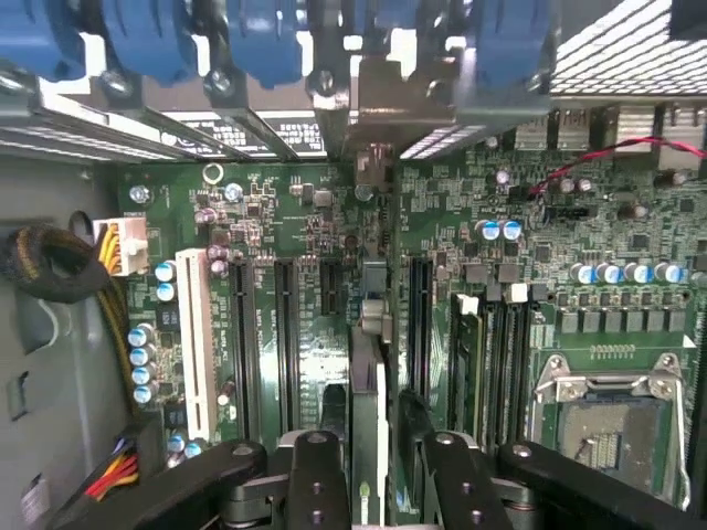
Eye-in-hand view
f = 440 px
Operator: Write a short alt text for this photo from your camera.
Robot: A robot's black gripper reaches into an open computer case with a green circuit board inside.
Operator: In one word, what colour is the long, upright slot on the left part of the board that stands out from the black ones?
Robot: White
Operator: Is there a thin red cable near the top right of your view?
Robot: Yes, there is.
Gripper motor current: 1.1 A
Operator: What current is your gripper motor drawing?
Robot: 1.1 A
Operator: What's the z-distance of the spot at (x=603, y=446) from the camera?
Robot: 21.5 cm
